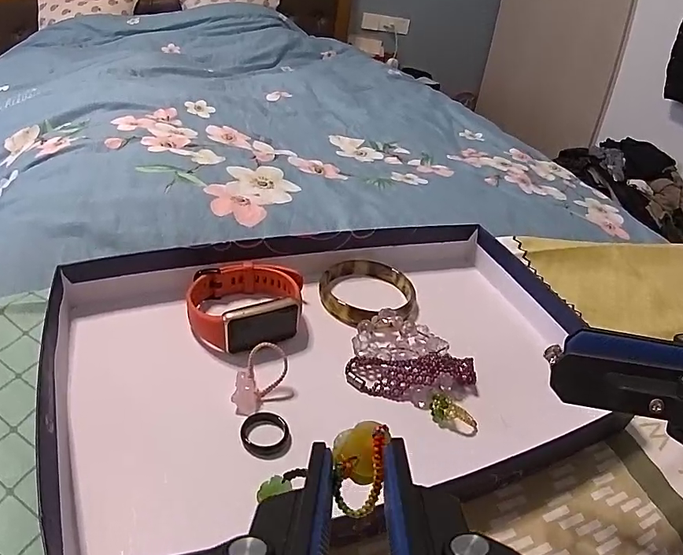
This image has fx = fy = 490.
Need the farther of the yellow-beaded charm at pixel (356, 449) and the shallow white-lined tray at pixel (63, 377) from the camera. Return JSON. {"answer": "shallow white-lined tray"}
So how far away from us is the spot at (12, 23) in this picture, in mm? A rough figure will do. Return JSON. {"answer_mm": 1519}
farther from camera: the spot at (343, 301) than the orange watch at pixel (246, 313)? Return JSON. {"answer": true}
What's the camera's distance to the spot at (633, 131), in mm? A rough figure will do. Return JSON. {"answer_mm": 1675}
